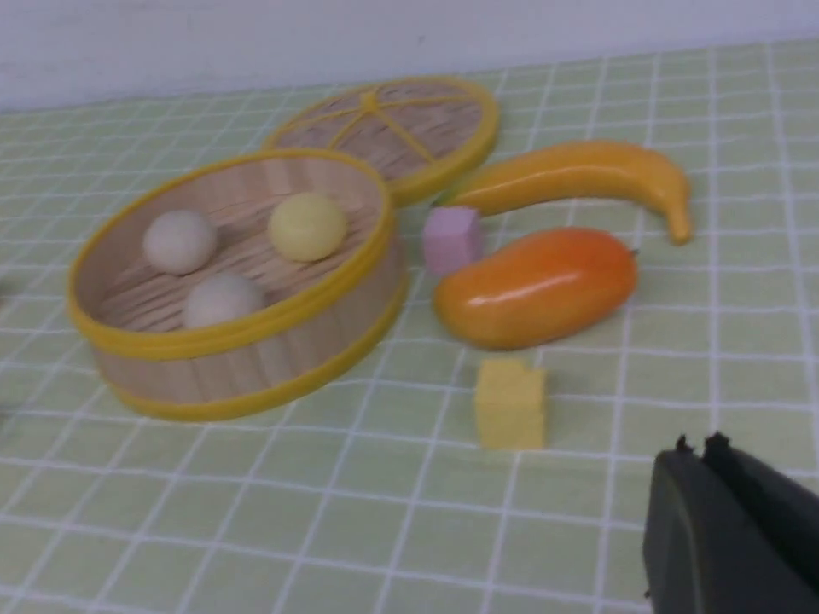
Planning a pinch grasp on the basket seen at column 228, row 369: how wide is it? Reply in plain English. Answer: 0.207 m wide.
What's the z-distance of the basket seen at column 228, row 369 from the camera? Reply in plain English. Answer: Depth: 0.458 m.
